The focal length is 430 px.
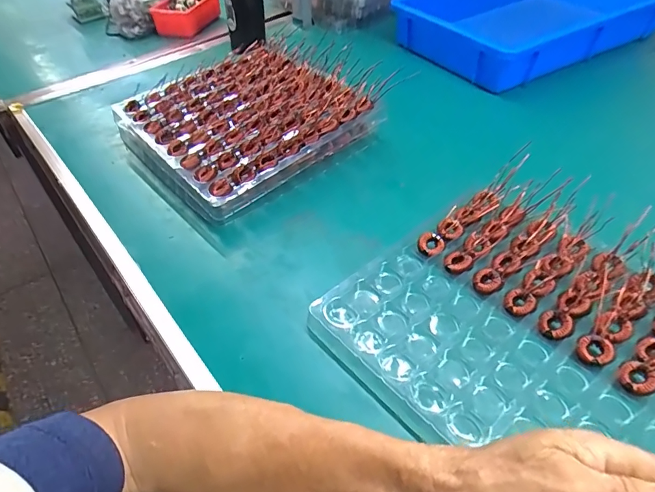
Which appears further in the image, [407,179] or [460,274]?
[407,179]

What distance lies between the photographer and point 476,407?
357 mm

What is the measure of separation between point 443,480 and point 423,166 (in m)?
0.426

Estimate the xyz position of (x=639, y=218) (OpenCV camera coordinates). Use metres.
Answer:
(0.305, -0.028, 0.451)

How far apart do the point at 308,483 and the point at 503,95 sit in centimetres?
69.5

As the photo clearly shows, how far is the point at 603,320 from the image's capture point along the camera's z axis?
0.404 meters

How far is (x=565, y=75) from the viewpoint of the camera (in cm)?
78.8

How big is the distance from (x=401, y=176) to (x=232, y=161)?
224mm

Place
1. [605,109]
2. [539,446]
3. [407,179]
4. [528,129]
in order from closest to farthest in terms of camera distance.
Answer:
[539,446] → [407,179] → [528,129] → [605,109]

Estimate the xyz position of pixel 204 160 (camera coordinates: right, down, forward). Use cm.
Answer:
(-15.2, -10.5, 51.1)

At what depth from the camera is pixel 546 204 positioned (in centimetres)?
48.1

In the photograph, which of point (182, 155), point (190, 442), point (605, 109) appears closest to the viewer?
point (190, 442)

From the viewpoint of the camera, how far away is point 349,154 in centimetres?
60.1

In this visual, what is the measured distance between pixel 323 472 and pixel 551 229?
34.9 centimetres

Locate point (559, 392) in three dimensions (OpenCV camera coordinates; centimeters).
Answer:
(18.9, 12.1, 37.2)

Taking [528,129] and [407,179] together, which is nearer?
[407,179]

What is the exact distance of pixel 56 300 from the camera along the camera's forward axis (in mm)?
1235

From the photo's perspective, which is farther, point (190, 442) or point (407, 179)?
point (407, 179)

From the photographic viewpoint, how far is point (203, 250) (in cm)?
47.4

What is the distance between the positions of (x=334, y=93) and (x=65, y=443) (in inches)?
20.09

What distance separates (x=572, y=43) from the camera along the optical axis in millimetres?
741

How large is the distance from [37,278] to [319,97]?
3.883 ft

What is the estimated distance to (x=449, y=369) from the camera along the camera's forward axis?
383 millimetres
